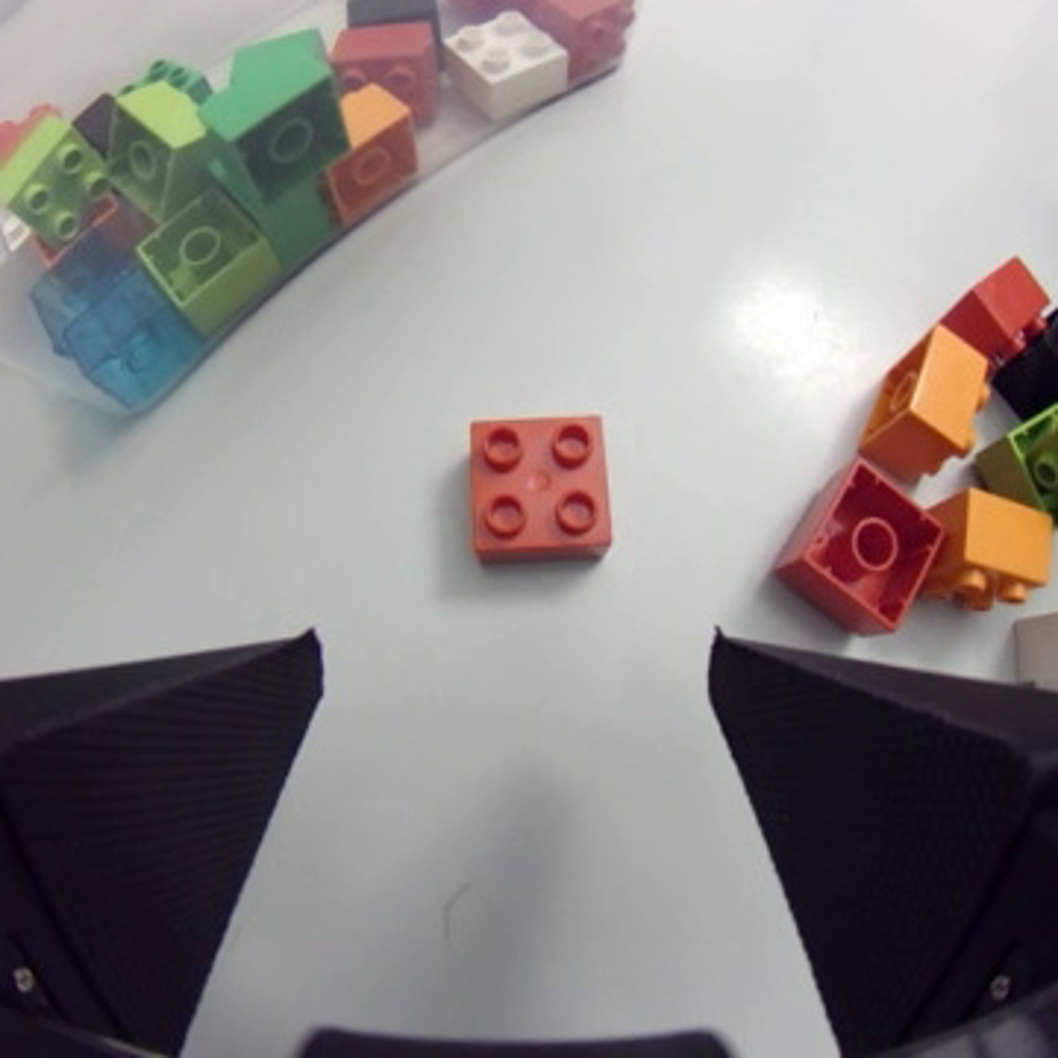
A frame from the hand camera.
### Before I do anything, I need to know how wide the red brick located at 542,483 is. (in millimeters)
32 mm

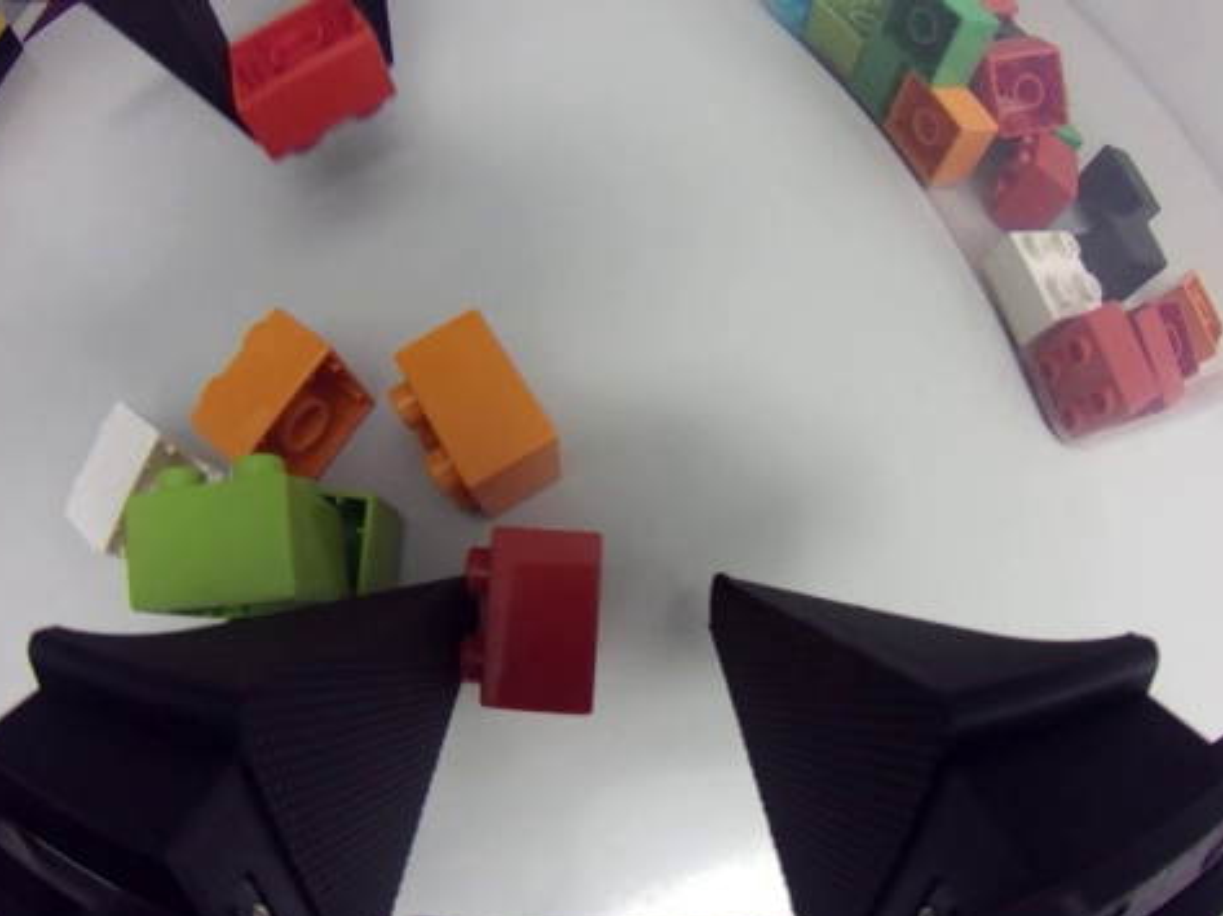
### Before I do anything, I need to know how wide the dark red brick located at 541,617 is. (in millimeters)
20 mm

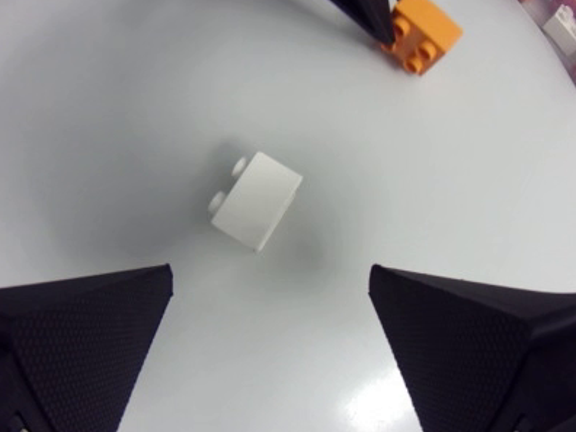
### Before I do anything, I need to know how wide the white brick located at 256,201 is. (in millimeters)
20 mm

